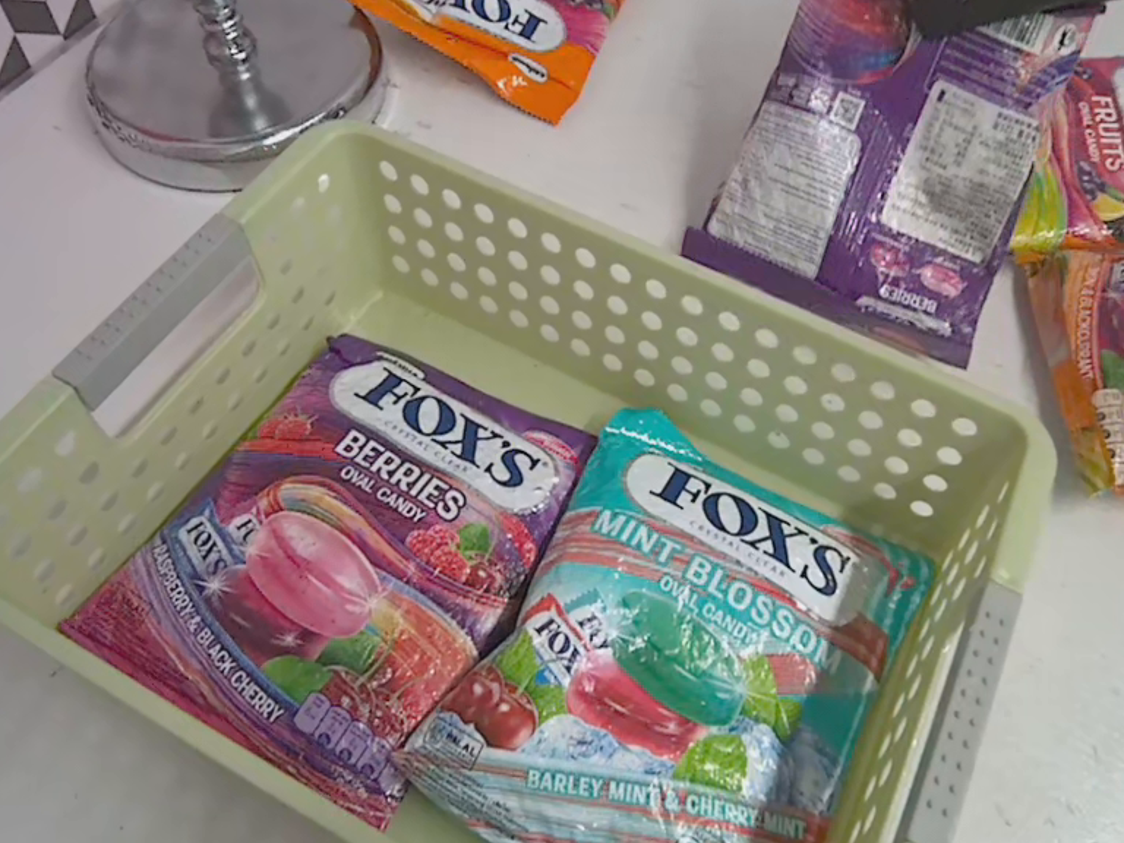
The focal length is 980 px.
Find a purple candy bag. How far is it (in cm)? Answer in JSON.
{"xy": [873, 193], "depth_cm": 42.8}
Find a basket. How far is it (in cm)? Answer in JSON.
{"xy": [375, 242], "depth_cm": 43.3}
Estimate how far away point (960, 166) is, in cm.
42.1
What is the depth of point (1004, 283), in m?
0.47
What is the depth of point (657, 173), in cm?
50.4
